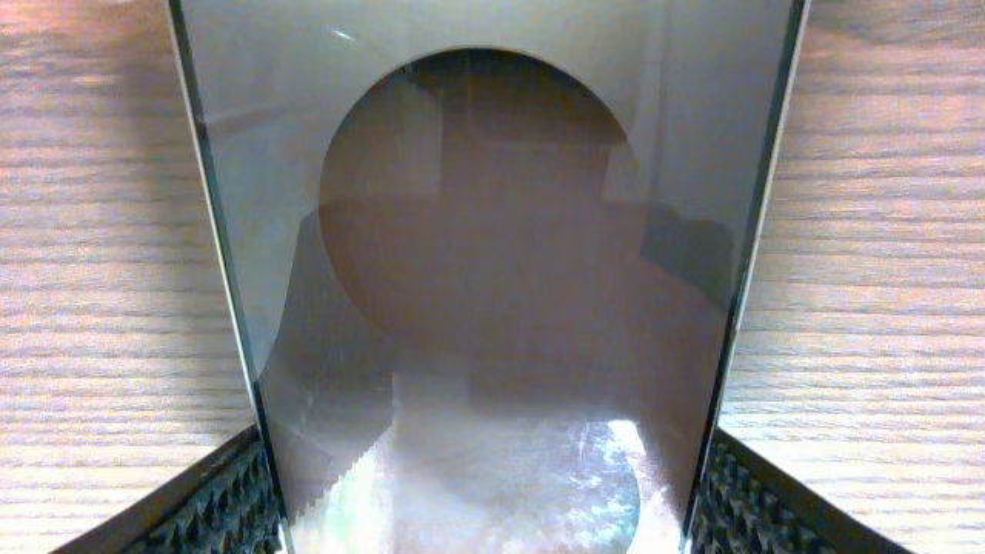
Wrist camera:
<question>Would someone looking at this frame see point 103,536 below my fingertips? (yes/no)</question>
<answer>yes</answer>
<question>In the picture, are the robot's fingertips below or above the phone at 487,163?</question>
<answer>below</answer>
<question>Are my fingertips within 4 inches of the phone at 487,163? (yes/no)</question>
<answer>yes</answer>
